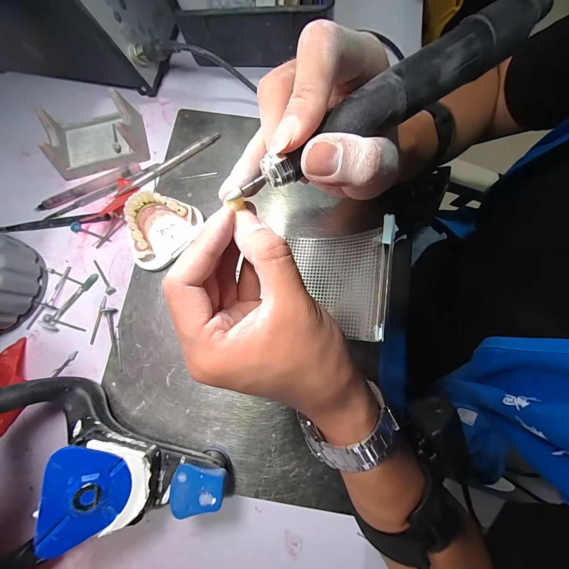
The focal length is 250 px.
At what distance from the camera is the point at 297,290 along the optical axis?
123 millimetres

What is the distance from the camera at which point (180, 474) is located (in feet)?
0.650

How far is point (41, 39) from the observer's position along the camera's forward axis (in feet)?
0.877

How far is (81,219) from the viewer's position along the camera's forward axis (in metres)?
0.279

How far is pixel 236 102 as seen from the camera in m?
0.317

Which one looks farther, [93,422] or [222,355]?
[93,422]

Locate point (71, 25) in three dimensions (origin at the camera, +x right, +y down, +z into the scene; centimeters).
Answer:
(-20.7, -25.3, 24.8)

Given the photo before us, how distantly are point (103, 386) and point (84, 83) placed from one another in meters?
0.366

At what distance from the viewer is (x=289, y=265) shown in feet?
0.406

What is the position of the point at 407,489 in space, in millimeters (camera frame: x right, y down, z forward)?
(75, 125, 155)

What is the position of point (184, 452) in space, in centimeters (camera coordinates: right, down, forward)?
(-8.6, 14.5, 21.9)

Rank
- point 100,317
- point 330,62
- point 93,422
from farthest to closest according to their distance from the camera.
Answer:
point 100,317, point 93,422, point 330,62

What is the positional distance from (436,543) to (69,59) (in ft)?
1.810

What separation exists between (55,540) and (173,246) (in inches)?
9.22

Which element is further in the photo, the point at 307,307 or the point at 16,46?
the point at 16,46

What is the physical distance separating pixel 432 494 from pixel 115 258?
34.5cm

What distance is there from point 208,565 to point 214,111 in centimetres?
46.6

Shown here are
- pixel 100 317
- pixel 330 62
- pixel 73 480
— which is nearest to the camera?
pixel 330 62

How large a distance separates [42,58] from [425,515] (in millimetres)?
559

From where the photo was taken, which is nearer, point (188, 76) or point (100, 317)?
point (100, 317)

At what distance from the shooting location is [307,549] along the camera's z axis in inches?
8.72

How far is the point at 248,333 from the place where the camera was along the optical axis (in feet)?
0.410

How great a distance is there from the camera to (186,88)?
32.3 cm
